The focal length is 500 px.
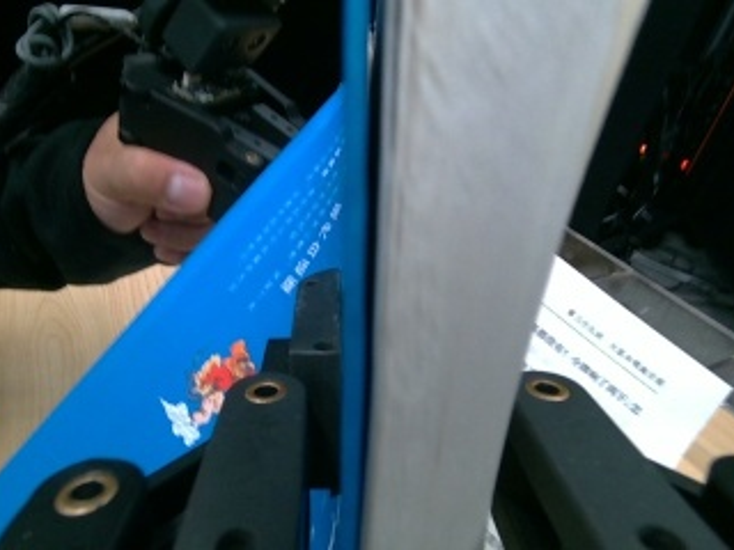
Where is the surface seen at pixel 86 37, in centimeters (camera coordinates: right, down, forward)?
(-13.3, -11.2, 22.6)

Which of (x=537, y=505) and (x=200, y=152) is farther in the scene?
(x=200, y=152)

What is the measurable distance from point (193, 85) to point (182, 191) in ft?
0.143

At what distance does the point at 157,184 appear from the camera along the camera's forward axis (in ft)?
0.670

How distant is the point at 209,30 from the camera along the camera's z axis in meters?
0.185

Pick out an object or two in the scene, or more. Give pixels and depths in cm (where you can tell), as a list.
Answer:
- pale page block [475,230]: 5.0 cm
- white card [622,370]
- blue cover [244,310]

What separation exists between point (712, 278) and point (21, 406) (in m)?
2.061

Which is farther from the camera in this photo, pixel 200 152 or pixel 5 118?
pixel 5 118

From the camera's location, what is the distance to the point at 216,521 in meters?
0.049

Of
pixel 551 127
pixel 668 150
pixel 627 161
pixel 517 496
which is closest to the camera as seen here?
pixel 551 127

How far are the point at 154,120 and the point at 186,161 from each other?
0.068 ft

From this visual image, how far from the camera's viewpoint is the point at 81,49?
22.7 cm

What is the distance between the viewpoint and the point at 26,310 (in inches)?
15.81

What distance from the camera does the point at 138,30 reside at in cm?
20.7

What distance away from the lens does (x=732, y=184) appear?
1.662 m

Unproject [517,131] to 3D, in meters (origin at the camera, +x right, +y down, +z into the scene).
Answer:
(0.014, -0.013, 0.047)

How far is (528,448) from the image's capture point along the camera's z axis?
2.52 inches

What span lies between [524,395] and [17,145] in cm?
27.6
